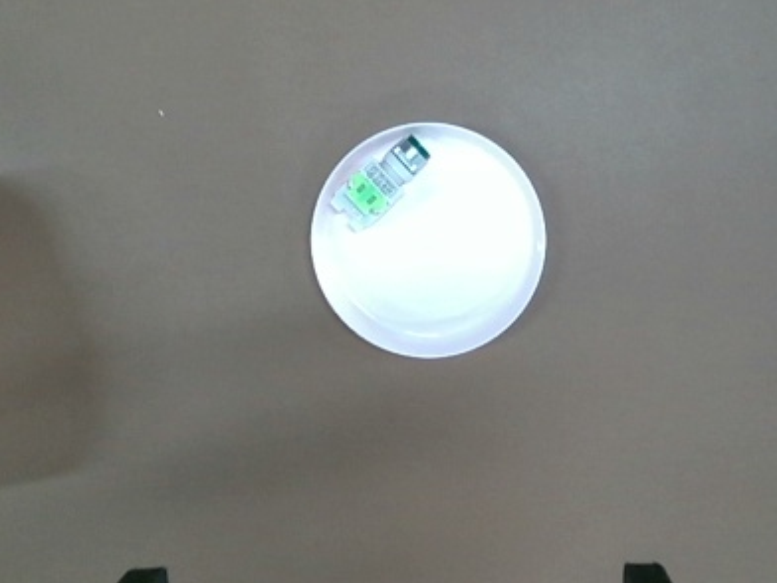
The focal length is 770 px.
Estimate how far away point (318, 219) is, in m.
0.606
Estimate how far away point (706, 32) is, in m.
0.591
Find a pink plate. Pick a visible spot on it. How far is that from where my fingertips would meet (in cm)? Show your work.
Where the fingertips would meet: at (398, 580), depth ≈ 16.4 cm
Pink plate: at (464, 288), depth ≈ 61.9 cm
Ahead = object depth − fingertip depth = 61.9 − 16.4 = 45.5 cm
Right of the fingertips ≈ 2.4 cm
Down from the fingertips ≈ -6.9 cm
Total distance = √(ahead² + right² + down²) = √(45.5² + 2.4² + (-6.9)²) = 46.1 cm
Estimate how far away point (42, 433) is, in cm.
65.2
